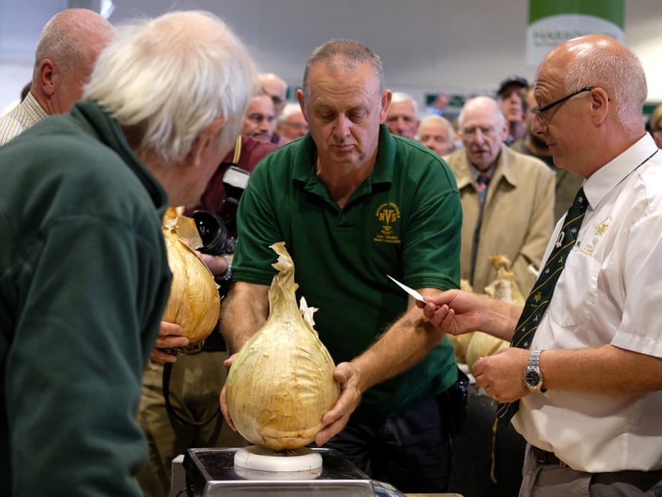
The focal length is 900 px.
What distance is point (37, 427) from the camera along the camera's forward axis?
1181 millimetres

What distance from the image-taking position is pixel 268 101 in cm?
526

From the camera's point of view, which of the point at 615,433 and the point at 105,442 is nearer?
the point at 105,442

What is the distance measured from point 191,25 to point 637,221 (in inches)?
45.0

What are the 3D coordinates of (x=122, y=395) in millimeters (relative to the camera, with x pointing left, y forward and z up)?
(284, 1233, -200)

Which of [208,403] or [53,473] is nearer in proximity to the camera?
[53,473]

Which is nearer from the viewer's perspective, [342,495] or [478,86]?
[342,495]

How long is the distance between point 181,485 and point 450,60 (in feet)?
27.7

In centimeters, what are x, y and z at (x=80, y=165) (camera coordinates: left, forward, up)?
(34, 124, 11)

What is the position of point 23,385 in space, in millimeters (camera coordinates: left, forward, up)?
(404, 1190, -181)

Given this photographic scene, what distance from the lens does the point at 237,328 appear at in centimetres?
258

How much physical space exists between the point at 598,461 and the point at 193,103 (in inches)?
51.3

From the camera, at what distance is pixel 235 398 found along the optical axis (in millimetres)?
2060

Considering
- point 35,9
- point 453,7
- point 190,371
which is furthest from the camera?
point 453,7

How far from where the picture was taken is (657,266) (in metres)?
1.98

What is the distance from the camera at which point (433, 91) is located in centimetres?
1012

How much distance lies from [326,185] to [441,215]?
0.37 meters

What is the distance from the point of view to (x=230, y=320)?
2.62m

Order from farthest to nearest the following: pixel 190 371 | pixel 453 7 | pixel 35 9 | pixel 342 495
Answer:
1. pixel 453 7
2. pixel 35 9
3. pixel 190 371
4. pixel 342 495

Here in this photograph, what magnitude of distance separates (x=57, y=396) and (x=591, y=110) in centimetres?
149

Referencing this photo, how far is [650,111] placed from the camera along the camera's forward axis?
9.68 meters

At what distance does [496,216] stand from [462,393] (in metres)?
2.12

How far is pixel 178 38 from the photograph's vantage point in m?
1.41
